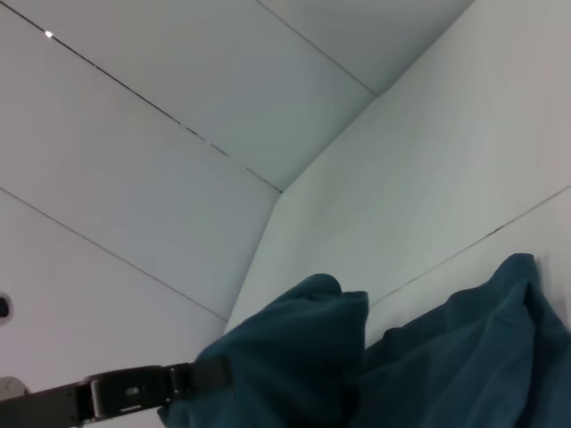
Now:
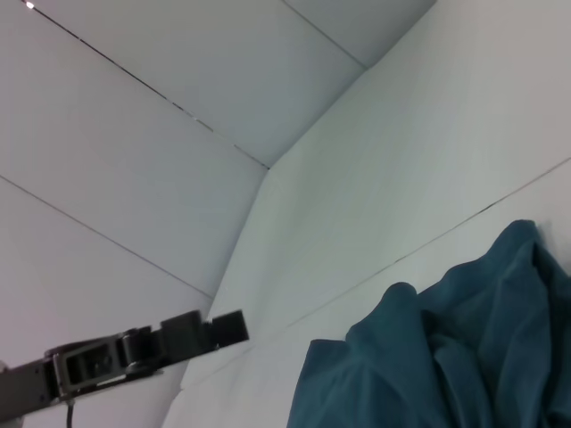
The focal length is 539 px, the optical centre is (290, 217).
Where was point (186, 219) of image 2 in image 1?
[199, 242]
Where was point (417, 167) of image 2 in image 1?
[424, 194]
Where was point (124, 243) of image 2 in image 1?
[139, 266]
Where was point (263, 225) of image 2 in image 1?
[275, 247]
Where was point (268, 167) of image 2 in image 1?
[280, 190]
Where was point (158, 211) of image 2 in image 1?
[172, 234]
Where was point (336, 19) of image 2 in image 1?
[347, 47]
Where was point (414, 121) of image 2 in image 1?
[422, 148]
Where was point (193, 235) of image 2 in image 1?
[206, 258]
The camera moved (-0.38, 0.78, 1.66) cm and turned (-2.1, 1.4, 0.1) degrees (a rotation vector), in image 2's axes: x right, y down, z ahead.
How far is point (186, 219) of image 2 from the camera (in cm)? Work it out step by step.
In image 1: (199, 242)
Lens distortion: small
Without the rotation = (199, 242) rotated by (2.1, -1.4, -0.1) degrees = (186, 222)
Parallax in y = 222 - 219 = 3 px, too small to triangulate
Depth ≈ 120.2 cm
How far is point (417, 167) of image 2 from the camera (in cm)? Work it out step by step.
In image 1: (424, 194)
Lens distortion: small
Without the rotation = (424, 194) rotated by (2.1, -1.4, -0.1) degrees = (410, 174)
Parallax in x = 410 - 417 = -7 px, too small to triangulate
Depth ≈ 65.0 cm
